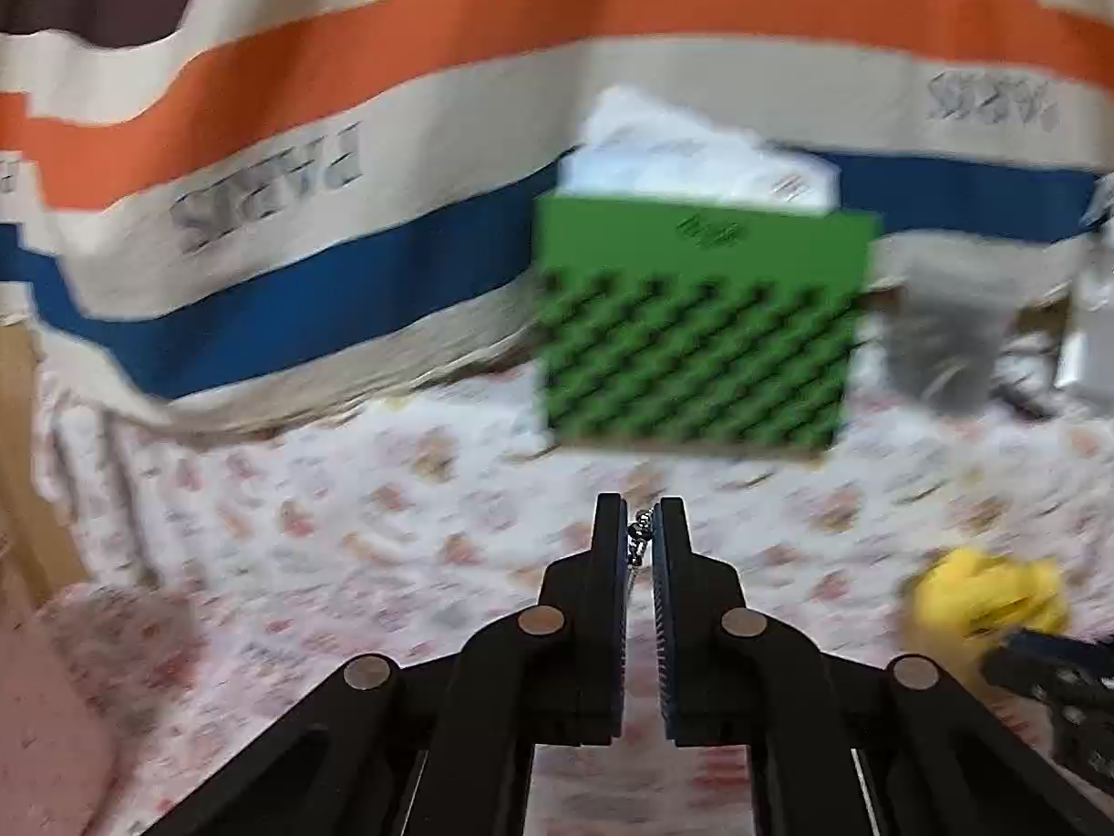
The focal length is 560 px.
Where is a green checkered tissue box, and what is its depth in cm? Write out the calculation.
Pixel: (687, 320)
Endpoints: (539, 316), (853, 334)
Size in the image = sqrt((853 - 539)**2 + (334 - 316)**2) = 315 px
True size ~ 16.6 cm
Depth = focal length * true size / size in the image = 560 * 16.6 / 315 = 29.5 cm
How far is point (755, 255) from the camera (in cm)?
27.0
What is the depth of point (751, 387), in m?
0.294
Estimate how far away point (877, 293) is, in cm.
42.5
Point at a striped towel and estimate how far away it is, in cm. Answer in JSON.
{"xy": [282, 40], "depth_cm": 22.3}
